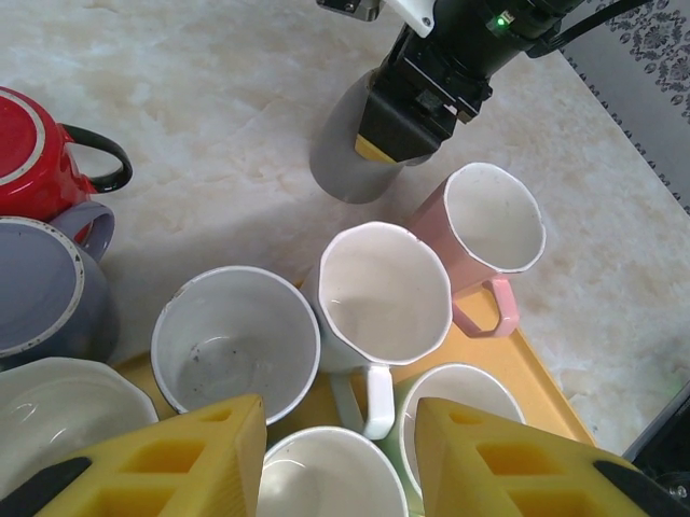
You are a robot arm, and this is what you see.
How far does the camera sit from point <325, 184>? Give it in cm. 38.6cm
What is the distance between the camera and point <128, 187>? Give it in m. 0.332m
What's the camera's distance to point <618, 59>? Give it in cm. 64.0cm
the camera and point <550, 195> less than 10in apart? nope
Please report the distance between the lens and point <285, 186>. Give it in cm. 37.9cm
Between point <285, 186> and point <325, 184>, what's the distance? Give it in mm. 36mm
